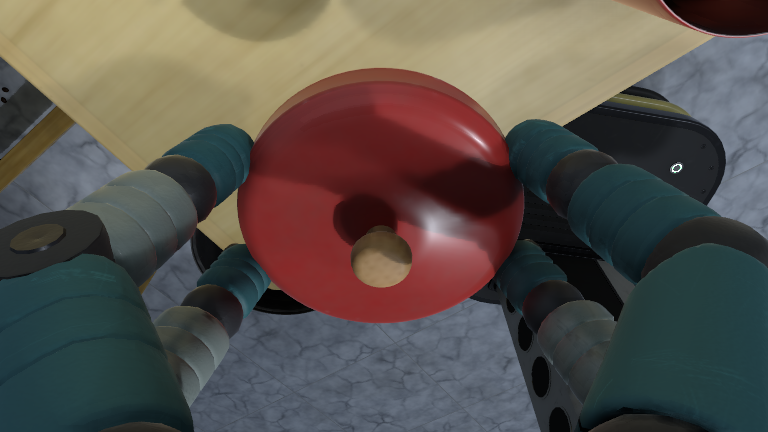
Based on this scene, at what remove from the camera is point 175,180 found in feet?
0.30

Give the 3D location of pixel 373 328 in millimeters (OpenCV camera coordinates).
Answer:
(-30, 326, 1324)

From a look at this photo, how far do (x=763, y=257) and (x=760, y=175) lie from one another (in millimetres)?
1287

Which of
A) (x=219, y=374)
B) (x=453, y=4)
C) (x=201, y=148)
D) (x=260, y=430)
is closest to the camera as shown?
(x=201, y=148)

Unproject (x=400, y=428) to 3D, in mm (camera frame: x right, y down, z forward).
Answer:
(58, 745, 1600)

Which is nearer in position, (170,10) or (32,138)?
(170,10)

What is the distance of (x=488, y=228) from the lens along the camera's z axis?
0.392ft

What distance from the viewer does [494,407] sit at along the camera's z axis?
1538 mm

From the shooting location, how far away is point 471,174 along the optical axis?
0.363 ft

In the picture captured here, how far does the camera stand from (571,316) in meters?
0.11

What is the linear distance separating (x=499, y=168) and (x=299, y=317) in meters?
1.25

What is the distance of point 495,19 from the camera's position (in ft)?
0.70

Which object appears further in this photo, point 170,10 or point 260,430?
point 260,430

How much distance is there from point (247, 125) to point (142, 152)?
6.2cm

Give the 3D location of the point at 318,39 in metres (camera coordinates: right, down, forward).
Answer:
(-0.031, -0.084, 0.217)

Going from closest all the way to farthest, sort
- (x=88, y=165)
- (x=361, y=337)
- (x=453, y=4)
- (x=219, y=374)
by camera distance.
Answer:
(x=453, y=4)
(x=88, y=165)
(x=361, y=337)
(x=219, y=374)

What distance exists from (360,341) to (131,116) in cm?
119.6

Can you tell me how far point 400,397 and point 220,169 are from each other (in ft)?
5.02

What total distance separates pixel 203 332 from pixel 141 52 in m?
0.17

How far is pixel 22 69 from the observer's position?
0.22 m

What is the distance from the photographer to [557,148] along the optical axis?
100 millimetres

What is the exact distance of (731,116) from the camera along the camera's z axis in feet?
3.21

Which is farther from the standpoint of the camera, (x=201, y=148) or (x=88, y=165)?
(x=88, y=165)
